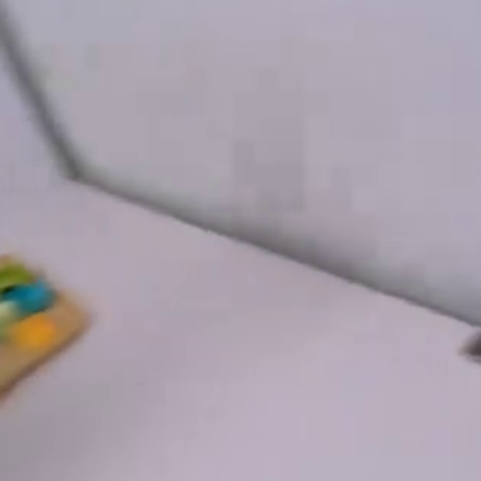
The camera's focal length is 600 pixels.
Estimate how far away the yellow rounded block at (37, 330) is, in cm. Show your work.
Physical span ~ 4.1 cm
Edges: (13, 343), (51, 324)
Apparent span = sqrt((51 - 13)**2 + (343 - 324)**2) = 42 px
Depth = focal length * physical span / apparent span = 600 * 4.1 / 42 = 58.6 cm
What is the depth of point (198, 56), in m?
0.558
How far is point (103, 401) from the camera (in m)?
0.500
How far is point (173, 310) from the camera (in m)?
0.576
